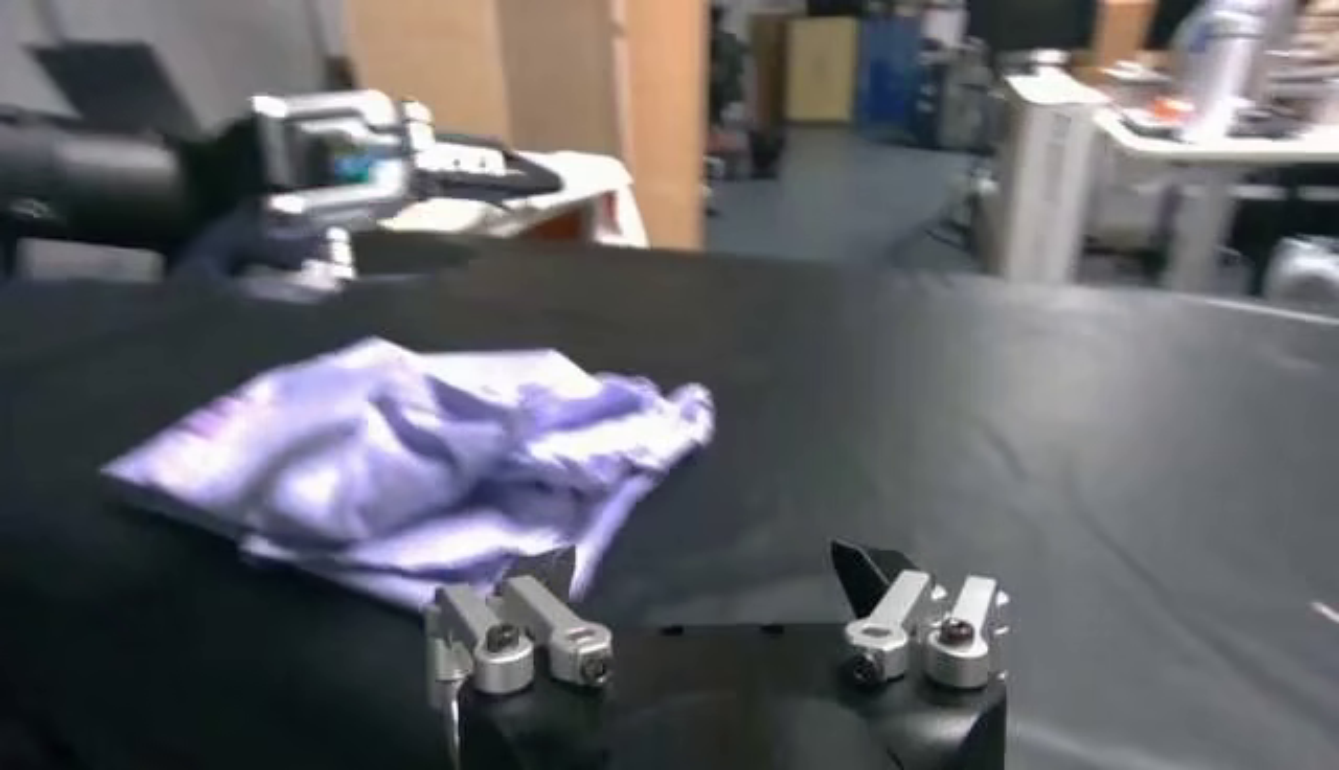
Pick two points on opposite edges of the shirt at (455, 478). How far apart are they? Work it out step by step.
Real size ~ 29.0 cm
Edges: (123, 455), (647, 492)
Size in the image = sqrt((647 - 123)**2 + (492 - 455)**2) = 525 px
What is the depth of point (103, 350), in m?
0.605
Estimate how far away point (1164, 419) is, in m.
0.415
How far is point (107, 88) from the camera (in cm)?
134.8
